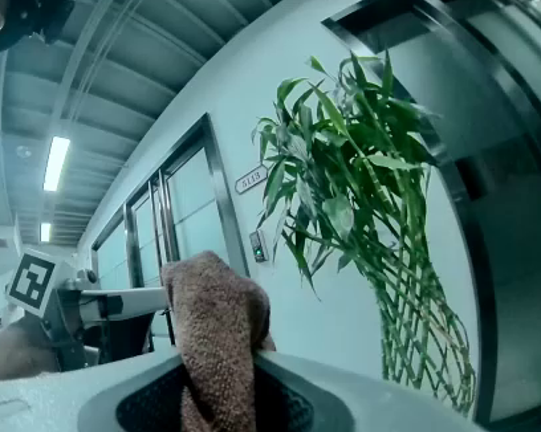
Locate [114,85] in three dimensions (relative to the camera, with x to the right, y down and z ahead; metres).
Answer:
(-1.522, -1.474, 1.562)

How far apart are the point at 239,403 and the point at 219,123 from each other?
175.5 centimetres

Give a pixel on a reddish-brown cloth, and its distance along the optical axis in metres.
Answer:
(211, 398), 0.058 metres

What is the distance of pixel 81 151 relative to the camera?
1.953 meters

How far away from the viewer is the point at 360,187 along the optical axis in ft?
1.709

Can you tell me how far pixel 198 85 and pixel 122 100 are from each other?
0.909 metres

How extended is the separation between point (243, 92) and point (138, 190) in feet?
5.401

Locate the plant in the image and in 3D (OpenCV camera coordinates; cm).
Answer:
(363,186), at (24.1, -7.9, 52.2)

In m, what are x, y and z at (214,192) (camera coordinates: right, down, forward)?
(-0.438, -0.192, 1.552)

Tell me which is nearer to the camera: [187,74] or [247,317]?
[247,317]

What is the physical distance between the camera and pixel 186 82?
6.421 ft

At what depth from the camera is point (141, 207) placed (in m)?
2.161

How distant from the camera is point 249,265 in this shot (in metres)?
1.216

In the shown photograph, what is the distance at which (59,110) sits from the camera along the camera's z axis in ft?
4.385

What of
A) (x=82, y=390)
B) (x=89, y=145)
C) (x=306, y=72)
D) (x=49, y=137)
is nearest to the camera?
(x=82, y=390)

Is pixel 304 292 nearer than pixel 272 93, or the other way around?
pixel 304 292

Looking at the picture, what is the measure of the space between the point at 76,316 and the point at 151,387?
17.9 cm

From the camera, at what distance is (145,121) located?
2137 millimetres

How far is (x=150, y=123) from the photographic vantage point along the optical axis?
220.4cm
